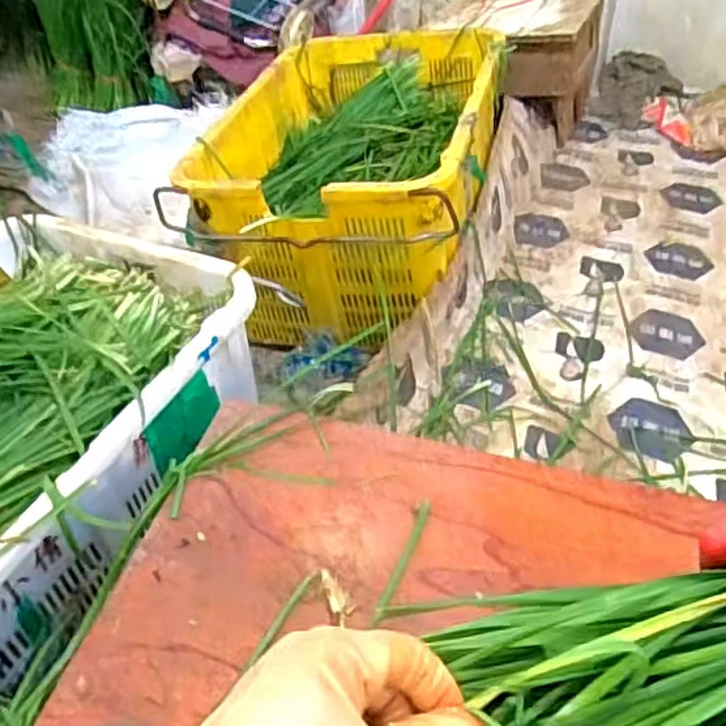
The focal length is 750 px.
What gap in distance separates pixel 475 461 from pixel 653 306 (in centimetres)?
92.9

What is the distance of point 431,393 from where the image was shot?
1264mm

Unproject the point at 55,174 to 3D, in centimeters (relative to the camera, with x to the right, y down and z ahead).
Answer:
(-77.7, -47.7, 188.7)

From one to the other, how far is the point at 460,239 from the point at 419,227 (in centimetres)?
16.9

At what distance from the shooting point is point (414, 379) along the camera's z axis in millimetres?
1243

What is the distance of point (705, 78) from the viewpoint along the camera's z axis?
219.8cm

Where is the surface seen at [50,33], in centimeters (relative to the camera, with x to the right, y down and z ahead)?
(-90.4, -95.3, 215.8)

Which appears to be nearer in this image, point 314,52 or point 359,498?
point 359,498

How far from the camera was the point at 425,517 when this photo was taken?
2.220 ft

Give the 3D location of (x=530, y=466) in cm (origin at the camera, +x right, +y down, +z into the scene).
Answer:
(16.2, 10.1, 72.3)

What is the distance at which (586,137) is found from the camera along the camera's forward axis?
202.3 cm

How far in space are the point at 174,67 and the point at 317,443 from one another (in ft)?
5.416

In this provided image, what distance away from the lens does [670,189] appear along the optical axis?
1827 millimetres

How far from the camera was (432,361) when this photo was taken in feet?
4.140

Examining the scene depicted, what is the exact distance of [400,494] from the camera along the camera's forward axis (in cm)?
69.5

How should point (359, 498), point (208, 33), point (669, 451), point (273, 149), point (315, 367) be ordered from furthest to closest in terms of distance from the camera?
point (208, 33), point (273, 149), point (315, 367), point (669, 451), point (359, 498)

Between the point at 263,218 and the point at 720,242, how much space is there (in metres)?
1.065

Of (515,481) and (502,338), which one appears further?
(502,338)

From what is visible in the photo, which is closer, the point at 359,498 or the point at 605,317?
the point at 359,498

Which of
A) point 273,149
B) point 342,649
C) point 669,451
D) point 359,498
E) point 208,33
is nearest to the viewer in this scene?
point 342,649

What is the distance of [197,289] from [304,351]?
1.180ft

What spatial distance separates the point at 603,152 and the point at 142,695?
5.947ft

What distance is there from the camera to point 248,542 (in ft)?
2.170
